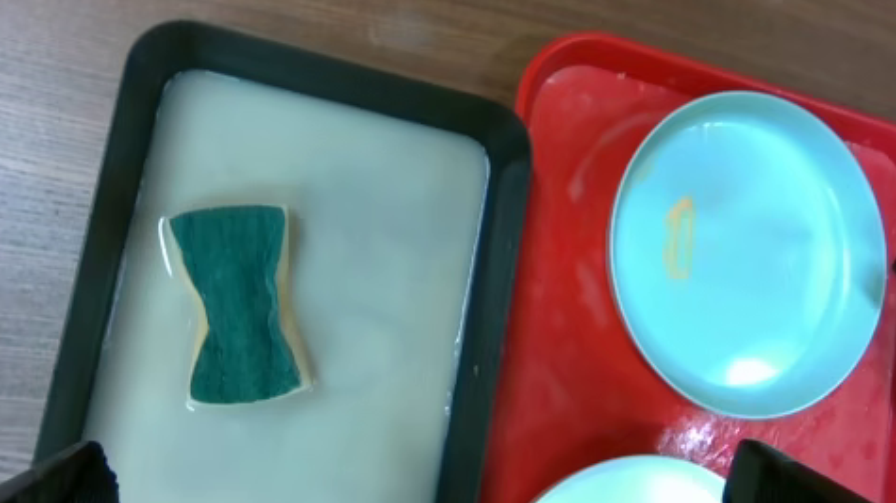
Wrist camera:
Prompt: The sponge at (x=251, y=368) sideways from the fingers: how far? [cm]
Response: 7.4 cm left, approximately.

Prompt: How far away from the fingertips is the plate at (x=746, y=228)? [cm]
Response: 33.6 cm from the fingertips.

Prompt: Could you tell me how far to the left or right the red tray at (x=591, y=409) is from the fingers? [cm]
Response: Maybe 9.4 cm right.

Prompt: How far forward along the gripper's axis does the sponge sit relative to the gripper's fingertips? [cm]
Response: Approx. 14.9 cm.

Prompt: Would the red tray remain out ahead of the end effector after it moves 9 cm forward? True or false?
Response: True.

